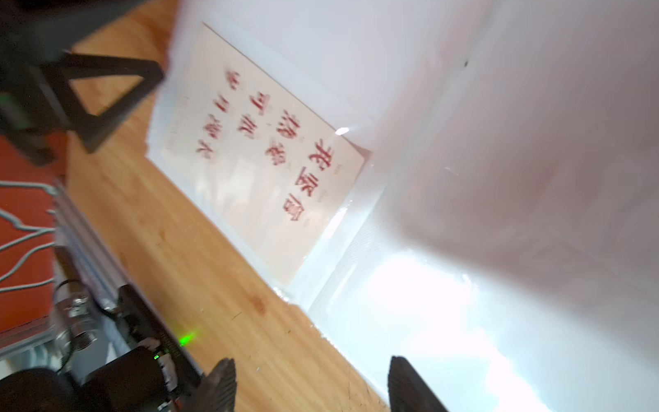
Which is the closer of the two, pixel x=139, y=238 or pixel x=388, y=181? pixel x=388, y=181
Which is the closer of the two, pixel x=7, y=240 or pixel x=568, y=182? pixel x=568, y=182
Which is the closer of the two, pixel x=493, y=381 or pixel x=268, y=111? pixel x=493, y=381
